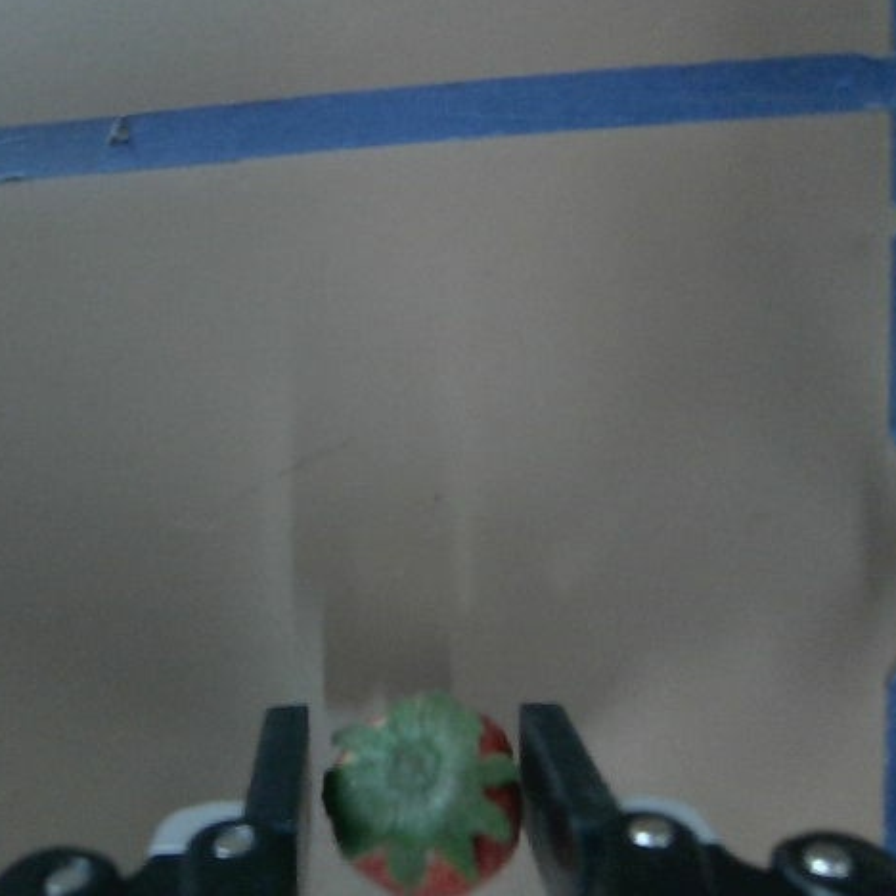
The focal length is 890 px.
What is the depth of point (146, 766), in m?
0.174
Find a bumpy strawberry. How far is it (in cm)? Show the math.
Pixel: (422, 795)
Edge pixels: (333, 830), (515, 769)
Size in pixels = √((515 - 333)² + (830 - 769)²) = 192 px
Actual size ≈ 3.1 cm
Depth = focal length · actual size / size in pixels = 890 · 3.1 / 192 = 14.4 cm
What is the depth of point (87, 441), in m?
0.169
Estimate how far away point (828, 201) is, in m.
0.151
